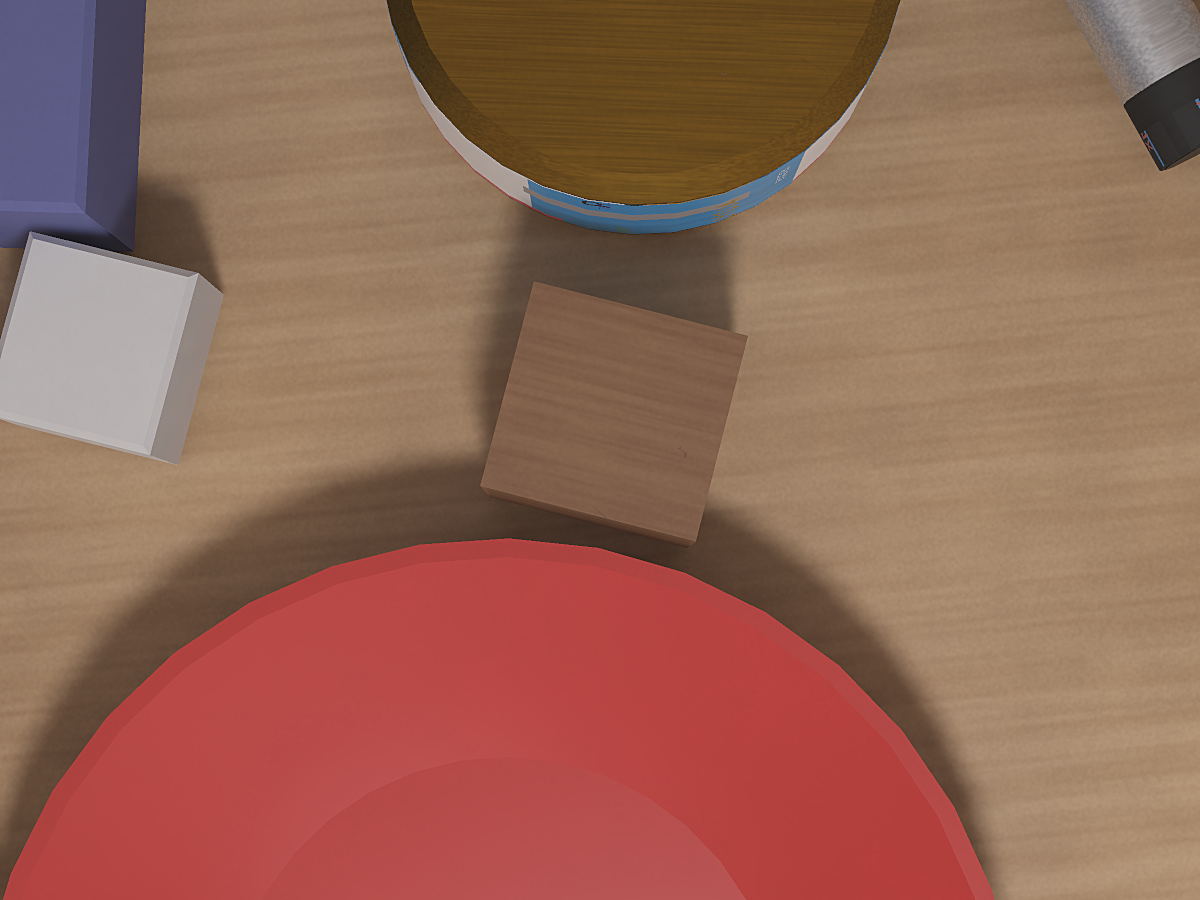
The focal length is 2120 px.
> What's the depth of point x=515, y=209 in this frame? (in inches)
14.6 inches
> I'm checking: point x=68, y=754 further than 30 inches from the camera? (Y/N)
N
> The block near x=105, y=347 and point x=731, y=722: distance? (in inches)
4.7 inches
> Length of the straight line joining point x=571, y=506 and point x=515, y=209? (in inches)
2.5 inches
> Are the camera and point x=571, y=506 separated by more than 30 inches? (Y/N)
N
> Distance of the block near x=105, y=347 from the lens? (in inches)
13.5 inches
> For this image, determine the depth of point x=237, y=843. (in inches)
13.9 inches
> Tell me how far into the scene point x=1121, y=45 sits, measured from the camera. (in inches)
14.1 inches
